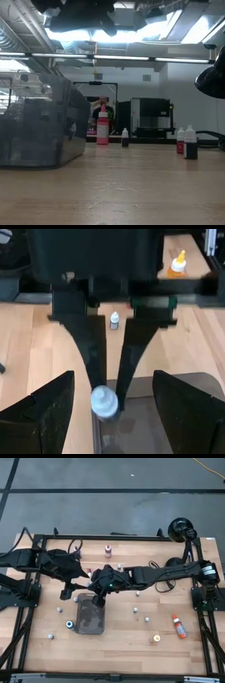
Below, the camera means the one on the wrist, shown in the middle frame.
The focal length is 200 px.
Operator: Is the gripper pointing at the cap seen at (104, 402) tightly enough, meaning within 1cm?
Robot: no
